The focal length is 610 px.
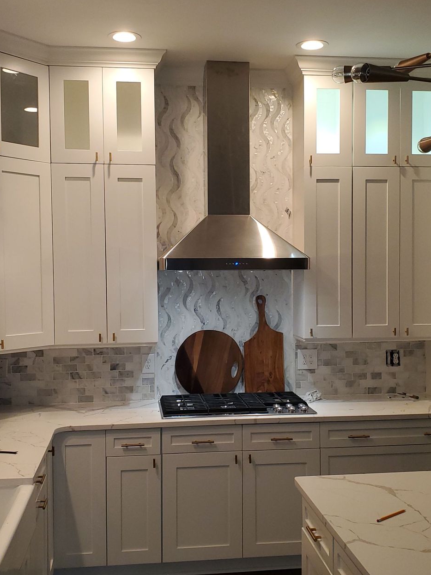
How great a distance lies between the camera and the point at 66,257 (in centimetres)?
340

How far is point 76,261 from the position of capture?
11.2 ft

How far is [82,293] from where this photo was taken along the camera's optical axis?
3.42 meters

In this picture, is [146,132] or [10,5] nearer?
[10,5]

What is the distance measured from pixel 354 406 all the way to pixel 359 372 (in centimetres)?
37

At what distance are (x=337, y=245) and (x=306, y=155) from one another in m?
0.56

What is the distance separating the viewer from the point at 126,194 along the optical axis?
345cm

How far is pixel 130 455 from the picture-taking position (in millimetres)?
3231

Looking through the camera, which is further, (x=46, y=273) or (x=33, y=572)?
(x=46, y=273)

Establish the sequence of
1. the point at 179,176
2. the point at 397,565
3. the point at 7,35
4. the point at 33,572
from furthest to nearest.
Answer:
the point at 179,176, the point at 7,35, the point at 33,572, the point at 397,565

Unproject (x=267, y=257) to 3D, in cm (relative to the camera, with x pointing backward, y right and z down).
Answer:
(-336, 28, -16)

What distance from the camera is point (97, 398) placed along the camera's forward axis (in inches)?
147

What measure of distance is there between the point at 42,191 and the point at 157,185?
72 centimetres

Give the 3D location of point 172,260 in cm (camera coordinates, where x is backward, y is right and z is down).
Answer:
(-328, -23, -15)

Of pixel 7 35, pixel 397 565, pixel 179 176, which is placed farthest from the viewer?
pixel 179 176

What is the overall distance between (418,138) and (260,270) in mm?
1230

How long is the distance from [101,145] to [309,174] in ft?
3.95

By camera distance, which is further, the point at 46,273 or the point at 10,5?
the point at 46,273

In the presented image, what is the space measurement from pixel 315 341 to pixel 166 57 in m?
1.87

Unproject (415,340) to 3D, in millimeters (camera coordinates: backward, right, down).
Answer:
(-3685, 1201, 316)

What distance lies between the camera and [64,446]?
3.17 metres

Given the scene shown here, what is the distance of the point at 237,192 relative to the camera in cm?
358

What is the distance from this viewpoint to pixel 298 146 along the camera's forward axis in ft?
12.3
